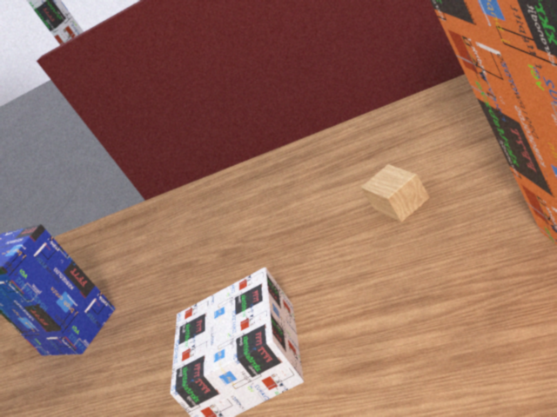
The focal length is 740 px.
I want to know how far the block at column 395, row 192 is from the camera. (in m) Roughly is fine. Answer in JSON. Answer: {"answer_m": 0.65}
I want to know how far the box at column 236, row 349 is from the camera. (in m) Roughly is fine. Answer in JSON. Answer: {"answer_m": 0.56}
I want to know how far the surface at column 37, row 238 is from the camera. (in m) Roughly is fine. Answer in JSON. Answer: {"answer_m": 0.77}
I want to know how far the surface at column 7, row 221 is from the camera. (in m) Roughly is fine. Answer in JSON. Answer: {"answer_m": 3.60}
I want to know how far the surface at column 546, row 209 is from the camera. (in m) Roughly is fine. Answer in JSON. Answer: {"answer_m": 0.51}
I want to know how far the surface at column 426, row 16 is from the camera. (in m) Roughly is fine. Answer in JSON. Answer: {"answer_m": 1.04}
